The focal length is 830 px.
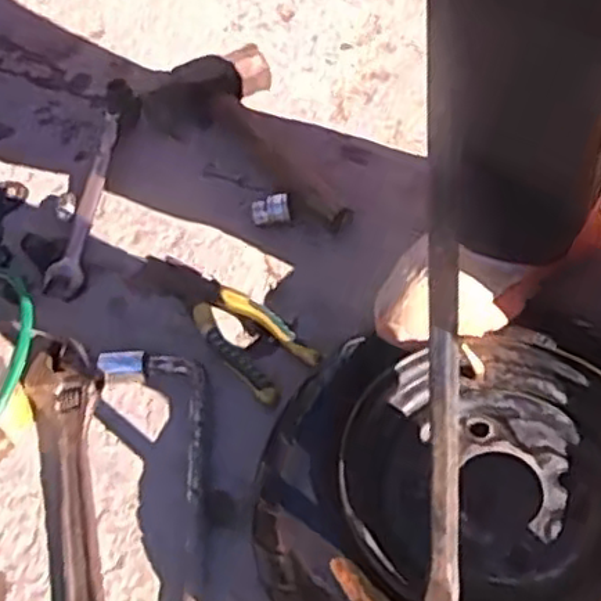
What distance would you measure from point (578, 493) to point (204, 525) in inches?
10.68

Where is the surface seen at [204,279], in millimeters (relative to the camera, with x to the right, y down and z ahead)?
(-90, -21, 779)

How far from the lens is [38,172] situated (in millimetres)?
912

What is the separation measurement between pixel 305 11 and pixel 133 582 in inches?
28.53

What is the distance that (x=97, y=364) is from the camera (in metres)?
0.708

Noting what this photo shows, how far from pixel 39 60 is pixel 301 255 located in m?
0.486

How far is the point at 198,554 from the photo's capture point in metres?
0.613

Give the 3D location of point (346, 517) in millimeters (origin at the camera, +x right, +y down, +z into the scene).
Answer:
(30, 139, 539)

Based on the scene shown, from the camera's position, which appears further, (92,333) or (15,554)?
(92,333)

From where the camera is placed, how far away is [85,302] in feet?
2.564

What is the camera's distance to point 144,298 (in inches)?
30.38

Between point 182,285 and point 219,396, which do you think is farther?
point 182,285

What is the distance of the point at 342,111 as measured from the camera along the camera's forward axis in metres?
0.922

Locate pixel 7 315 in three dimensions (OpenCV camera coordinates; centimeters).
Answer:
(-27.3, 1.3, 78.5)

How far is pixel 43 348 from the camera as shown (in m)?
0.728

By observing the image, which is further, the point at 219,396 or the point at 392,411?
the point at 219,396

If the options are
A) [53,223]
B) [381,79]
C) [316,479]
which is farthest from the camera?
[381,79]

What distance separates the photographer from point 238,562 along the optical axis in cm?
60.3

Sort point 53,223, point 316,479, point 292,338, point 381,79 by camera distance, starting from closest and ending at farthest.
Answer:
point 316,479 → point 292,338 → point 53,223 → point 381,79

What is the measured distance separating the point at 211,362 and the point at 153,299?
9.6cm

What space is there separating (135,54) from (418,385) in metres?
0.631

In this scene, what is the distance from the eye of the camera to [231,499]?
25.10 inches
